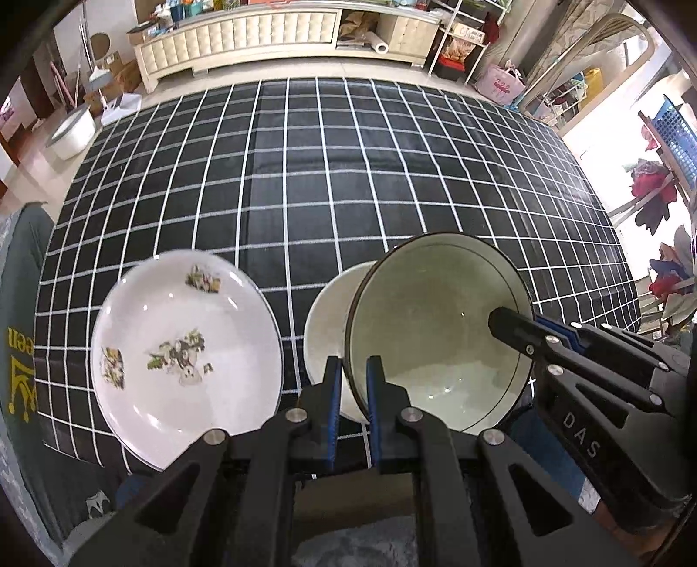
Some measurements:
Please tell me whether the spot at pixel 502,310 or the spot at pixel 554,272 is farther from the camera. The spot at pixel 554,272
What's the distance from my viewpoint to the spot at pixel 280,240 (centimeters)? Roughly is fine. 26 centimeters
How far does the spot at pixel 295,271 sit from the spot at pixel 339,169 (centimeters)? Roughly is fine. 14 centimeters
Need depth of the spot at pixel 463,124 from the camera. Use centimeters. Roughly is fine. 38 centimeters
